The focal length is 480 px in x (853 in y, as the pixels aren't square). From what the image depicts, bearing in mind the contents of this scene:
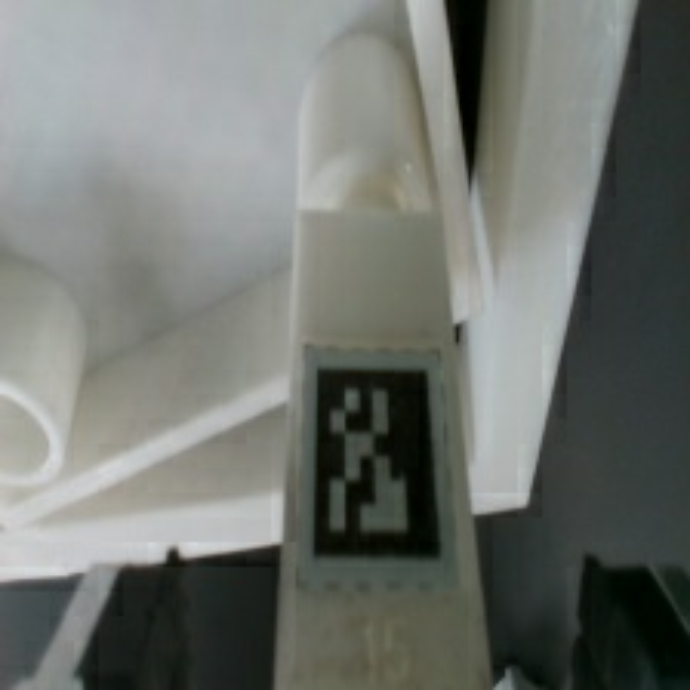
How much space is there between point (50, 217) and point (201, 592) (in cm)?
15.4

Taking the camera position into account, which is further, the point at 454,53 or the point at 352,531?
the point at 454,53

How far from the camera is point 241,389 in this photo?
0.147m

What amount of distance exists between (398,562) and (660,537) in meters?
0.246

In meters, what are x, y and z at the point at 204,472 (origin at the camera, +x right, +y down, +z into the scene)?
(-0.051, 0.026, 0.170)

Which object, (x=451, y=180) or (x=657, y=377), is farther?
(x=657, y=377)

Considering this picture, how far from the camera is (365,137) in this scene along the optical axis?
0.365 ft

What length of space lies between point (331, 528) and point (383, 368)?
0.056 feet

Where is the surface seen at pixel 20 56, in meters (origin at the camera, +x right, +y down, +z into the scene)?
(-0.083, -0.040, 0.122)

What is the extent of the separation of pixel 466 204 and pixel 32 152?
0.386ft

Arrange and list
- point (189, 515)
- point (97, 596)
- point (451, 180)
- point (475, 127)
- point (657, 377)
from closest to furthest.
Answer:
point (97, 596), point (451, 180), point (475, 127), point (189, 515), point (657, 377)

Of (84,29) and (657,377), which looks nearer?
(84,29)

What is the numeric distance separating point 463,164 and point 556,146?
21 millimetres

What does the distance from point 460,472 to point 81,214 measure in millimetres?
125

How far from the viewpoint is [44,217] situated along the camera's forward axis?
14.5 centimetres

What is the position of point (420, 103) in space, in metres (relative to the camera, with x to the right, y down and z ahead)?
(0.018, -0.034, 0.124)

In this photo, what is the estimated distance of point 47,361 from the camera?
0.150 meters

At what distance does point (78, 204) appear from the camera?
143 mm

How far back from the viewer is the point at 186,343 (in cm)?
16.4

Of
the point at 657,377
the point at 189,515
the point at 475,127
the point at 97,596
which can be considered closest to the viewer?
the point at 97,596

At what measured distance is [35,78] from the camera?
0.410ft

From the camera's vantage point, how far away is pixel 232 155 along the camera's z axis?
138 mm

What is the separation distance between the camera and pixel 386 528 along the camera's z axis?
8.0 cm
